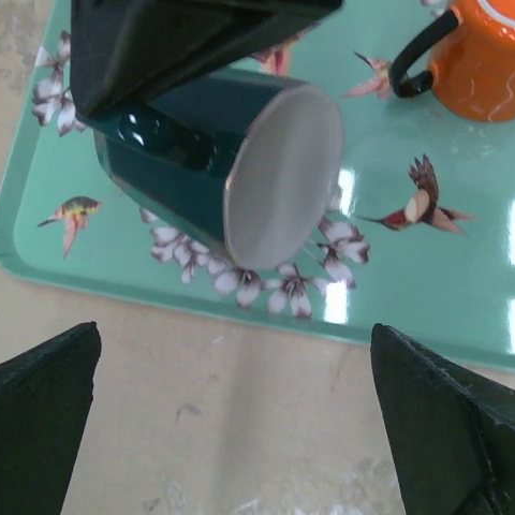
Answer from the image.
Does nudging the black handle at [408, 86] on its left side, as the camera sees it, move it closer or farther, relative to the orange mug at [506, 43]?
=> closer
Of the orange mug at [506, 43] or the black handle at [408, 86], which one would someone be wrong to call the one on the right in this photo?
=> the black handle
